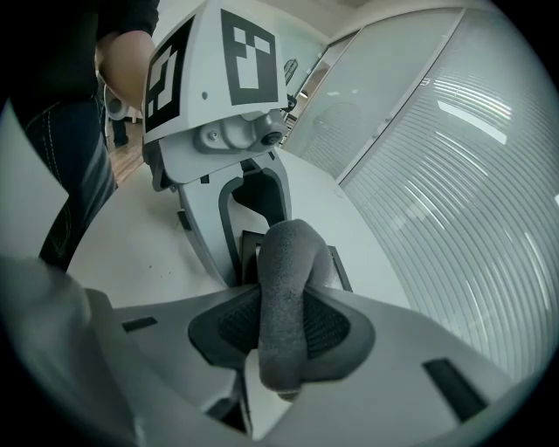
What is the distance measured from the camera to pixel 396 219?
0.359 m

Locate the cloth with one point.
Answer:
(284,298)

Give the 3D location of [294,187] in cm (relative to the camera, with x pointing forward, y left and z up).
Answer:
(31.7, -2.7, 8.2)

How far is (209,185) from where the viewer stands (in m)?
0.076

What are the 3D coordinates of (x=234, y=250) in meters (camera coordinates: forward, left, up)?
(0.091, 0.036, -0.022)

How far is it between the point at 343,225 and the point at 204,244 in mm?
308

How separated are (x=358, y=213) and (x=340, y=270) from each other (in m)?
0.353

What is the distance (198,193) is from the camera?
0.239 feet

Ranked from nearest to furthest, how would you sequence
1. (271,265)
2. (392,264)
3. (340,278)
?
(271,265) → (340,278) → (392,264)

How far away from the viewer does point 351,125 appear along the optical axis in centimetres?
57.0

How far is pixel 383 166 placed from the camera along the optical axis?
425 millimetres

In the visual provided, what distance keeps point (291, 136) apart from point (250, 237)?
145.1 centimetres

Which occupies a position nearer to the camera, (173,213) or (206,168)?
(206,168)

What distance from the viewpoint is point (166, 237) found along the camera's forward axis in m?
0.107

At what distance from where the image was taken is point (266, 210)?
0.161 meters

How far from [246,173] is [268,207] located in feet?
0.162

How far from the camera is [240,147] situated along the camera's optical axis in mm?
78

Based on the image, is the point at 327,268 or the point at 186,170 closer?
the point at 186,170
